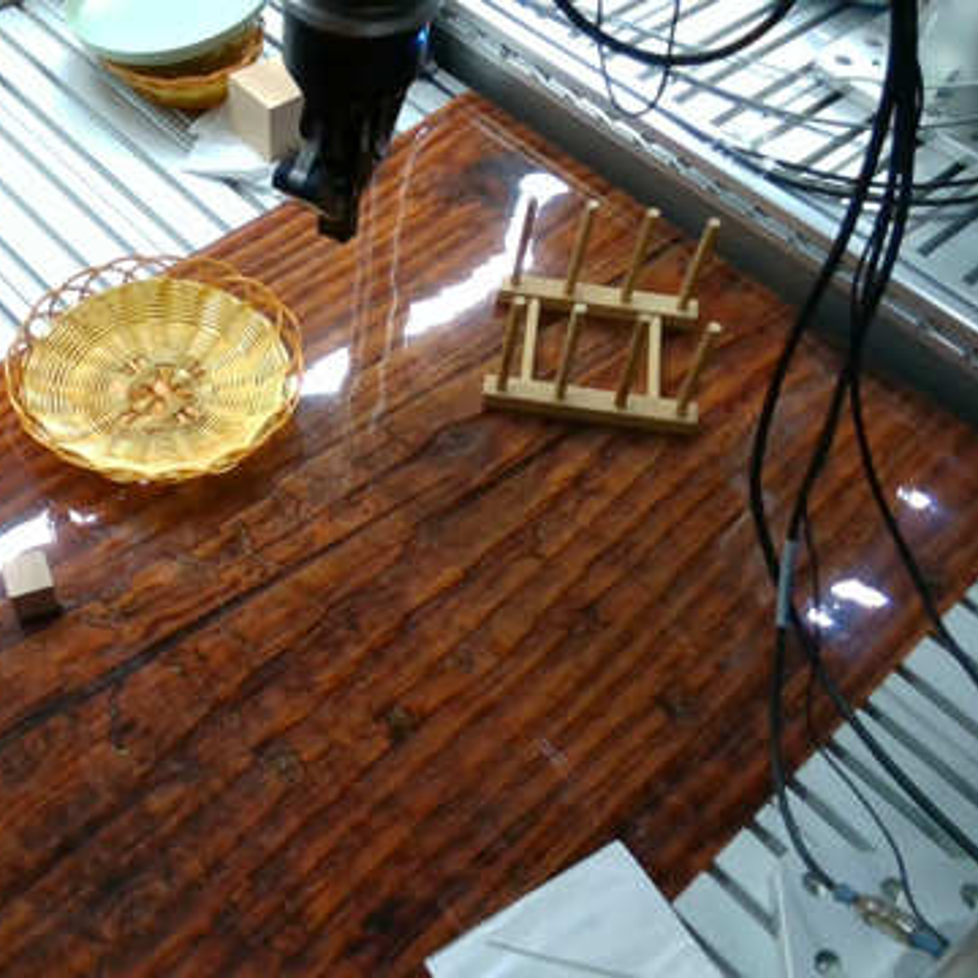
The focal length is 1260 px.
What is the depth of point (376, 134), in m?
0.702
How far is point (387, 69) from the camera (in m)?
0.627
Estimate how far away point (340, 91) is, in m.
0.636
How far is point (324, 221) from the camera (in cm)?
74.8
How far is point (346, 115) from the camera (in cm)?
66.1
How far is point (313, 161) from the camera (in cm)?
66.7
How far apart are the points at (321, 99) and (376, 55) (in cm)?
3.9
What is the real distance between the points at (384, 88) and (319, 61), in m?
0.036
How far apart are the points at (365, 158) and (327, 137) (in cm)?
4.9
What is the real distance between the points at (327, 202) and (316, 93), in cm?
6.6
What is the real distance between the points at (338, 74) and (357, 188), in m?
0.104
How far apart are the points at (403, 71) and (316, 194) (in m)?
0.077
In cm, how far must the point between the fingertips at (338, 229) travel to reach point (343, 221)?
2.0
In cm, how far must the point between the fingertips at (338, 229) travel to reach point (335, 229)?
2.1
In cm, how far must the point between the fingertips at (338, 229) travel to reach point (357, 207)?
2.5
